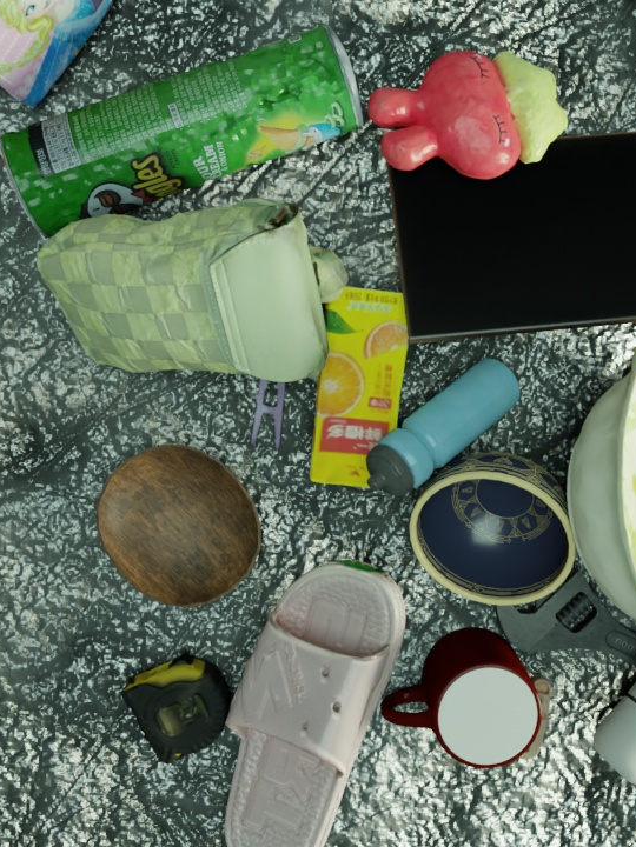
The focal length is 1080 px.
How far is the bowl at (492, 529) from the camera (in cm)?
74.4
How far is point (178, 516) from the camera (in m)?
0.73
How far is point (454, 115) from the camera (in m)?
0.70
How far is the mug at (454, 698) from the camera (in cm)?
74.8
